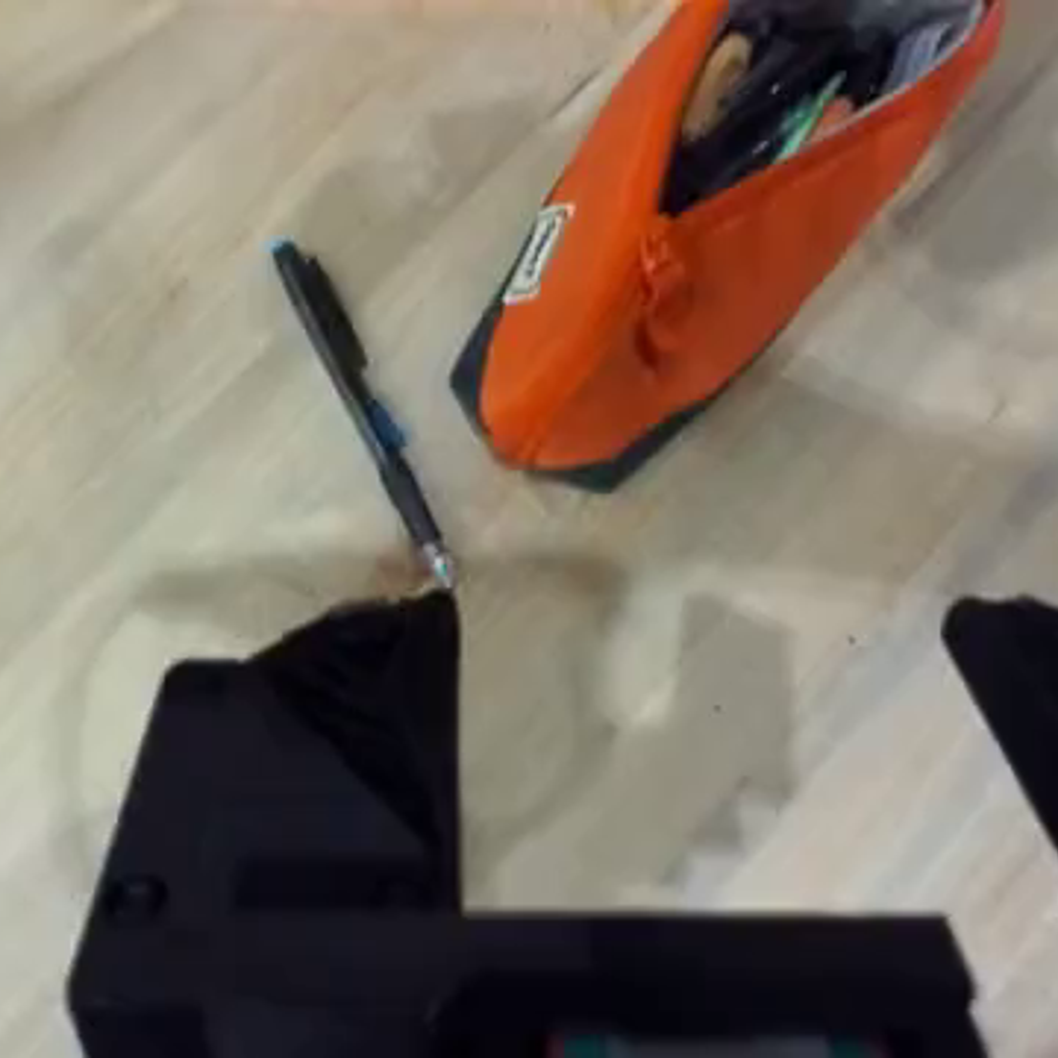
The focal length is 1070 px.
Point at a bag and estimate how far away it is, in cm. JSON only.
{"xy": [650, 298], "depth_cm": 32.2}
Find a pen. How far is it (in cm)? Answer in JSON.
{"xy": [304, 277], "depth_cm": 40.3}
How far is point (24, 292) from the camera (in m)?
0.404
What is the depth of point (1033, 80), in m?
0.443
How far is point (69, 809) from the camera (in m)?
0.382
